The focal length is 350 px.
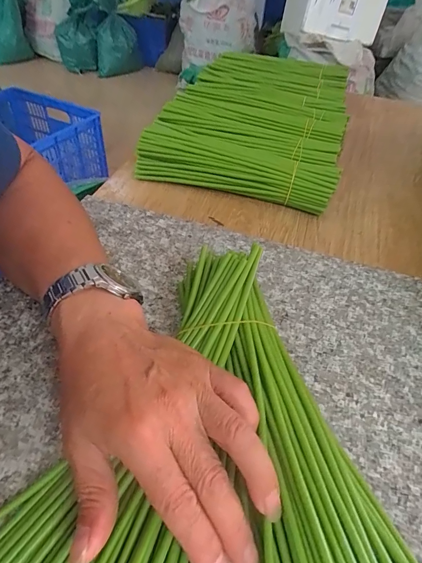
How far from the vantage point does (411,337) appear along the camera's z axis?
0.323 metres

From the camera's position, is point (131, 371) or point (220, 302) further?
point (220, 302)

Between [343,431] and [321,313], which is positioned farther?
[321,313]

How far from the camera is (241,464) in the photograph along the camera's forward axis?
196mm

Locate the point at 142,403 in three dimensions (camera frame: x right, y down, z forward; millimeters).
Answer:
(-37, 67, 194)

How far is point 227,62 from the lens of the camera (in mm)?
732

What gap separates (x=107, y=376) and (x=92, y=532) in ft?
0.253

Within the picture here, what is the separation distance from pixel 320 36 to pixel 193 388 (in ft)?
7.186

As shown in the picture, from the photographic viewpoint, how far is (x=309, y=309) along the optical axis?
33.8cm

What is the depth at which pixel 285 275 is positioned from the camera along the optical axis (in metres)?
0.370

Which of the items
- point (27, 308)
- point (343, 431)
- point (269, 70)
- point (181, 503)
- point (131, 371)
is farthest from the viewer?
point (269, 70)

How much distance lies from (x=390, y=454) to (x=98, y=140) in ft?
5.050

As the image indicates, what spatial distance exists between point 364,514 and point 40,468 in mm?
202

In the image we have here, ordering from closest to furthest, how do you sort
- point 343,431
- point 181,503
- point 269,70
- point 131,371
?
1. point 181,503
2. point 131,371
3. point 343,431
4. point 269,70

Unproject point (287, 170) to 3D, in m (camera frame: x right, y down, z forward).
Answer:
(0.094, -0.136, 0.434)

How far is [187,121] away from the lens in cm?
51.2

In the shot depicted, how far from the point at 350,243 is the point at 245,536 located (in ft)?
1.098

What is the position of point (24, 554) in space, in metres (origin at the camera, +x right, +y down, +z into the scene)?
(-0.103, 0.151, 0.194)

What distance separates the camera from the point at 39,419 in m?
0.253

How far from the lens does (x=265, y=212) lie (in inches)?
18.25

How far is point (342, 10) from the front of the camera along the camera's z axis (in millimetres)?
1788

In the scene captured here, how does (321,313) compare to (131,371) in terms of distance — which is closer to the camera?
(131,371)
